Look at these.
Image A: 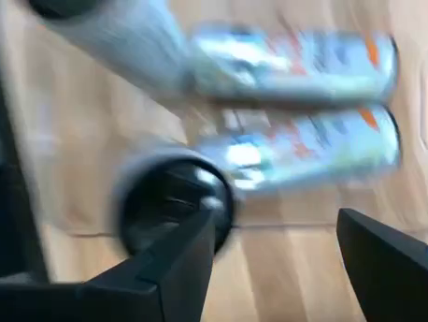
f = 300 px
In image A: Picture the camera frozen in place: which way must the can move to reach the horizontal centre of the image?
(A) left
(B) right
(A)
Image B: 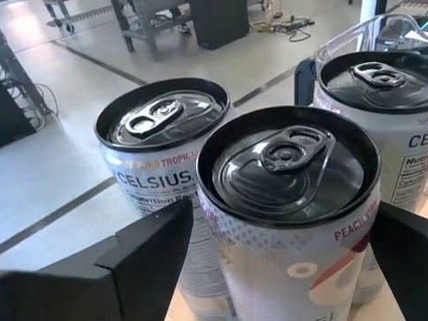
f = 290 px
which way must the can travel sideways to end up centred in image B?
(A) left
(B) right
(A)
